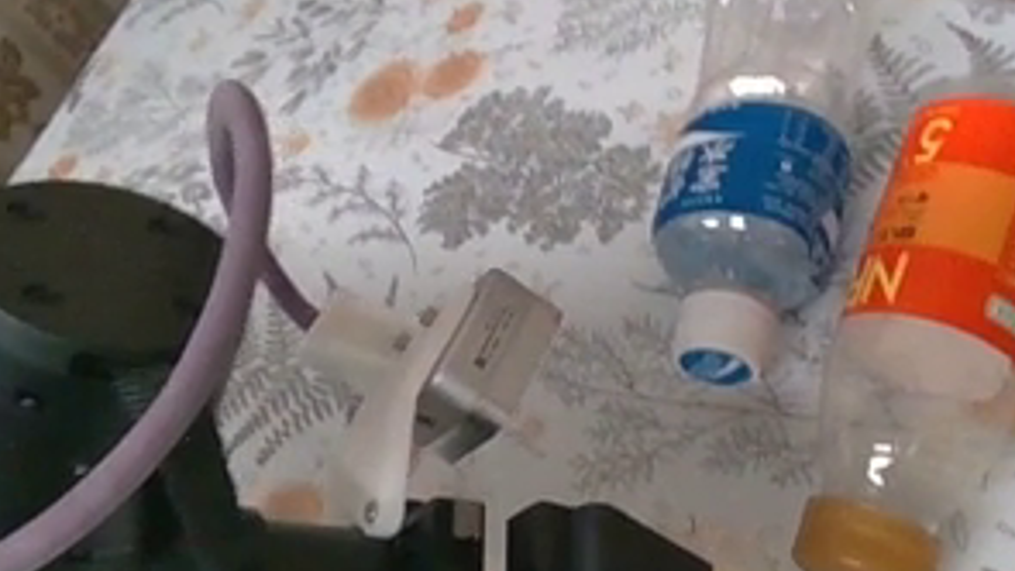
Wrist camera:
Operator: Hit the white cap at column 727, row 342 sideways toward the farthest side edge of the frame. Which way is that, right or left?
Options: right | left
Robot: left
Operator: Turn the image a quarter turn anticlockwise: which of the gold cap at column 879, row 558 or the white cap at column 727, row 342 is then nearer the left-hand edge?
Options: the white cap | the gold cap
Robot: the white cap
